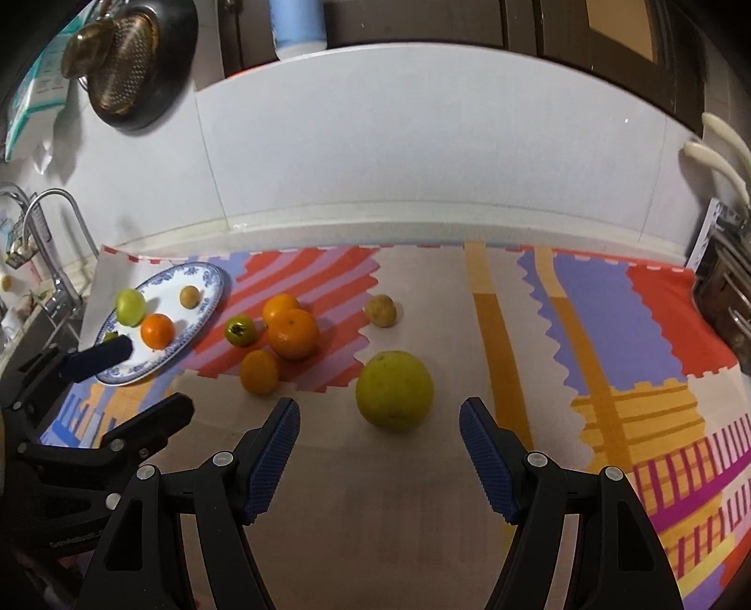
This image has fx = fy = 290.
If someone who confuses left with right were asked to point at the object on the left here, which would they point at, the big yellow-green fruit at (394, 384) or the small orange fruit at (157, 329)?
Answer: the big yellow-green fruit
If you number the objects in this photo along a horizontal line so that the small orange fruit at (157, 329) gets a larger number than the big yellow-green fruit at (394, 384), do you start counting from the left or right?
Answer: right
From the middle of the image, which direction, left or right, should a sideways sweep go so that it meets the blue-patterned white plate at (160, 291) on its way to the border?
Answer: left
